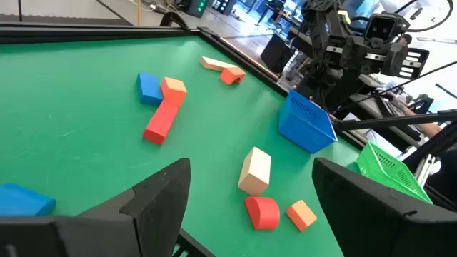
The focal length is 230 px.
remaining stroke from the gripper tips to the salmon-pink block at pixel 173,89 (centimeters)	24.2
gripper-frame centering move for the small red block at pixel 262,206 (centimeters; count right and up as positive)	[+2.6, -11.5]
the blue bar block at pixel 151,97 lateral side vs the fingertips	left
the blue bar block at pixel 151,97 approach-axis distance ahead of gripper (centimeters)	22.8
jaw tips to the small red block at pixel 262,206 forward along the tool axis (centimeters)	12.0
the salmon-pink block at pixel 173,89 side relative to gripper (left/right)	left
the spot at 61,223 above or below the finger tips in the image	below
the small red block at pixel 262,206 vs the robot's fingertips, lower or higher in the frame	lower
